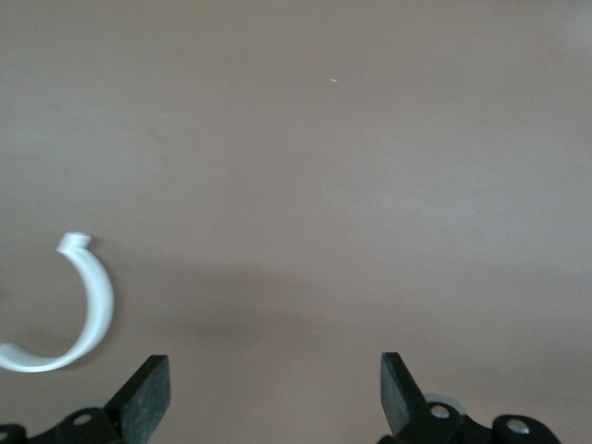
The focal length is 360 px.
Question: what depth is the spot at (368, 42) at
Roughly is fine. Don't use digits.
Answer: Forty-three centimetres

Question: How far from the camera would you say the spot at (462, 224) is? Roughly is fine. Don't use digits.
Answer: Forty-three centimetres

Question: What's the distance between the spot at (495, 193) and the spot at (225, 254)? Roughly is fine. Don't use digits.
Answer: Thirty-three centimetres

